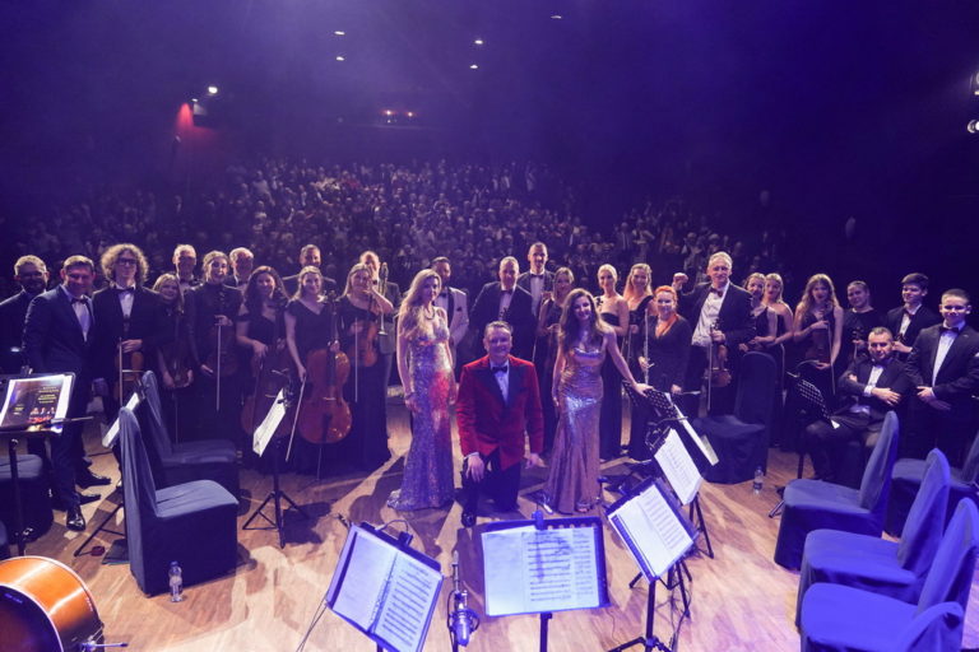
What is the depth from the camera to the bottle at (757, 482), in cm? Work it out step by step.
Opposite edges: (759, 466), (757, 494)
Physical size across the line of sight ≈ 20.7 cm
Size in the image = sqrt((759 - 757)^2 + (494 - 466)^2) = 28 px
Focal length ≈ 650 px
Distance = focal length * physical size / size in the image = 650 * 20.7 / 28 = 480.5 cm
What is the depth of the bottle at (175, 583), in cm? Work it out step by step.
Opposite edges: (175, 561), (175, 602)
Physical size across the line of sight ≈ 22.3 cm
Size in the image = 602 - 561 = 41 px
Distance = focal length * physical size / size in the image = 650 * 22.3 / 41 = 353.5 cm
